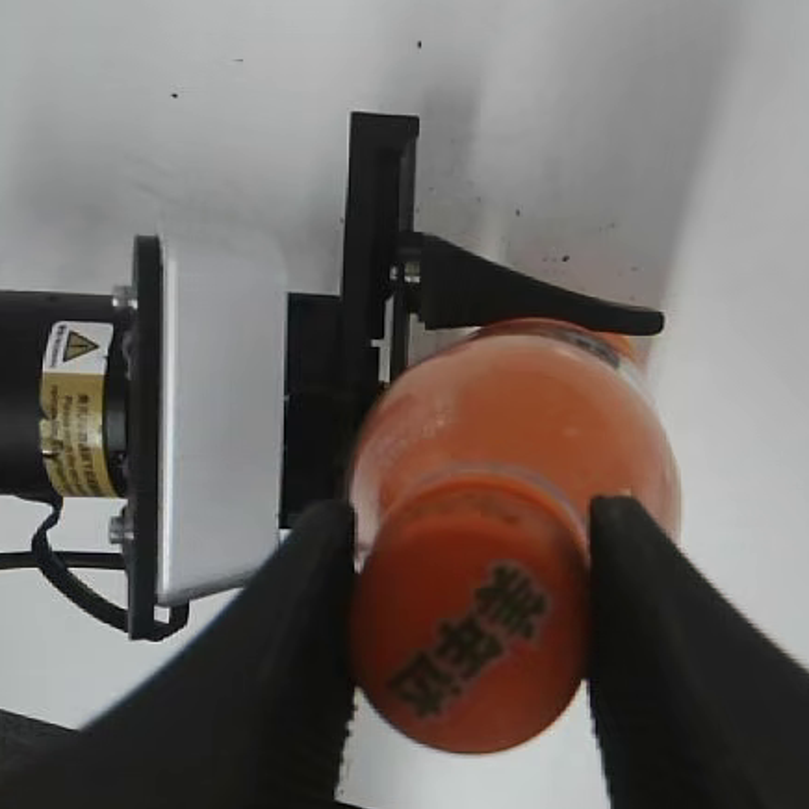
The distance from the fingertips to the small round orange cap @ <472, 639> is 1.8 cm.
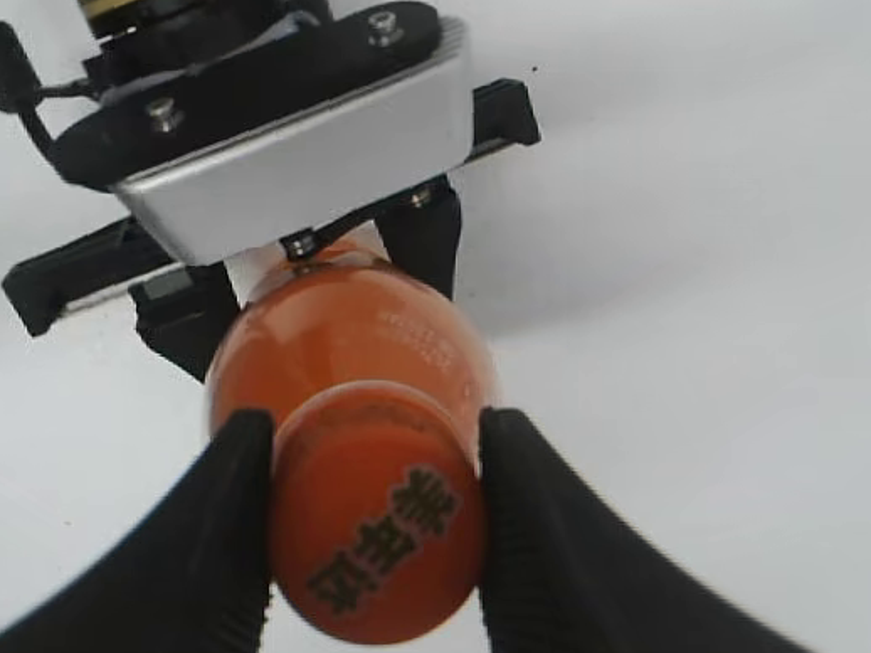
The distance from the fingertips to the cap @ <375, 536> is 1.9 cm.
